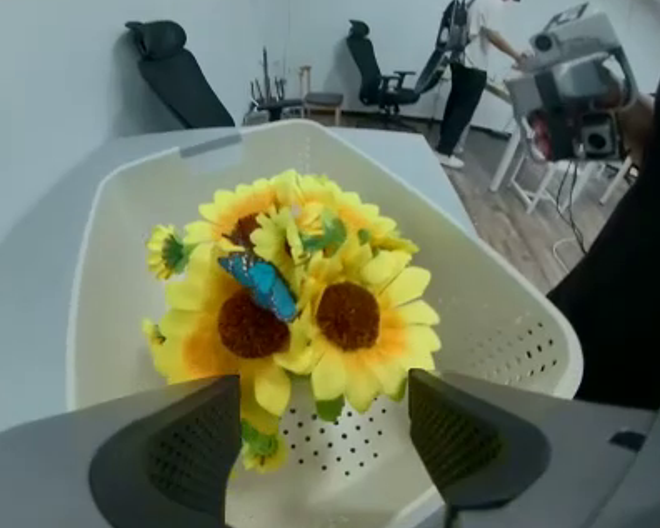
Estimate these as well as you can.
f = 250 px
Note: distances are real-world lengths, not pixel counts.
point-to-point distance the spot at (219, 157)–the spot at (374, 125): 8.8 ft
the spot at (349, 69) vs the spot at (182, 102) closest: the spot at (182, 102)
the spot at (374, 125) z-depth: 8.2 ft
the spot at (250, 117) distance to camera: 5.9 ft
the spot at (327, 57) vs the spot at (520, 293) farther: the spot at (327, 57)
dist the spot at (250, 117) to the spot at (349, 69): 4.5 ft
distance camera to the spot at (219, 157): 0.9 ft
